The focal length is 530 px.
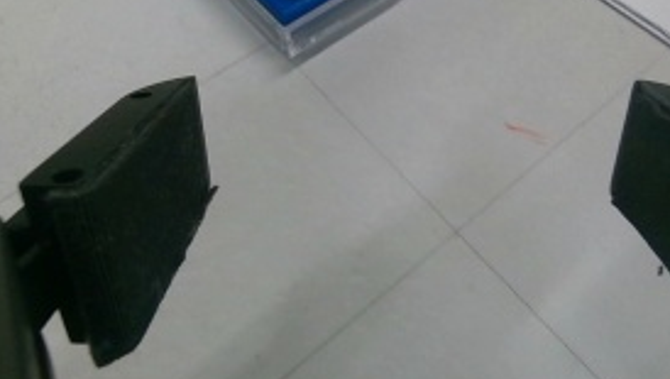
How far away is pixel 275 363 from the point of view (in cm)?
13.8

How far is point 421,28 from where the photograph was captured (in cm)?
18.3

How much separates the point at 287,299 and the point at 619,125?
11.6cm

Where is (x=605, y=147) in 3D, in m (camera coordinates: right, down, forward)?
(0.085, -0.013, 0.159)

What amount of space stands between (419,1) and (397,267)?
3.97 inches

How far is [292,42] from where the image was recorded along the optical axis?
176 mm

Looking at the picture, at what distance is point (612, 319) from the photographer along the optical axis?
13.7 cm

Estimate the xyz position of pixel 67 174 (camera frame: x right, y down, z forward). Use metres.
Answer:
(-0.035, -0.002, 0.073)

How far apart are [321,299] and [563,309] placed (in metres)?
0.065

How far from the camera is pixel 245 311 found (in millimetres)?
145

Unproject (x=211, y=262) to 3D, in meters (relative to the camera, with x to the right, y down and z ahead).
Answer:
(-0.034, 0.020, 0.151)

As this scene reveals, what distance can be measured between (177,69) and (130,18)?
3.1 cm

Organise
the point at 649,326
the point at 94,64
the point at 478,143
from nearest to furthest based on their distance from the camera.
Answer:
the point at 649,326
the point at 478,143
the point at 94,64

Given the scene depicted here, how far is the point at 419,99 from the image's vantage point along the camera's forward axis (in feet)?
0.560

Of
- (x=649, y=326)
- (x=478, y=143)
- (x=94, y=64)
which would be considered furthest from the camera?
(x=94, y=64)

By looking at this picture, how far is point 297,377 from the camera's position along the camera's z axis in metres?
0.136

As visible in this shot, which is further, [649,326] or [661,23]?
[661,23]

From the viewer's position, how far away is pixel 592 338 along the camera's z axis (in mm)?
136

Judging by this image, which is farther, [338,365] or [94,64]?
[94,64]

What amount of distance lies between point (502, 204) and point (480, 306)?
0.031 m

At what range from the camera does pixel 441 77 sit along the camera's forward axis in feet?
0.570

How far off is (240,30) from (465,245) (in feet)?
0.354

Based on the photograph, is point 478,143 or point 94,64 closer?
point 478,143
